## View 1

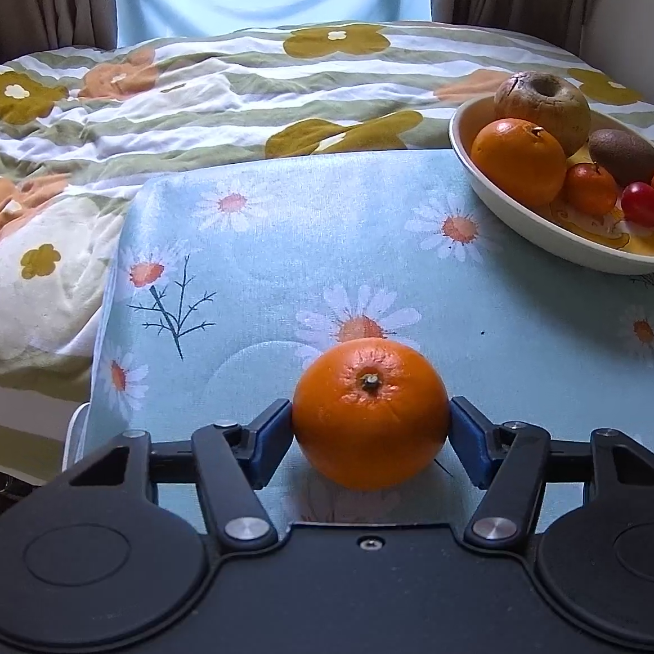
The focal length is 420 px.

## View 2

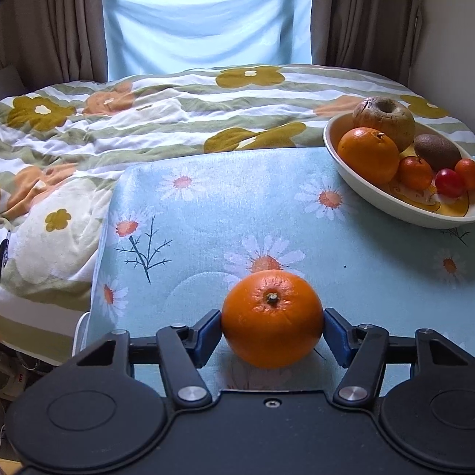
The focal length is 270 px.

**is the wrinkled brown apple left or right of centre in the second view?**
Right

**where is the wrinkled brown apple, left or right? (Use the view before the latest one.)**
Right

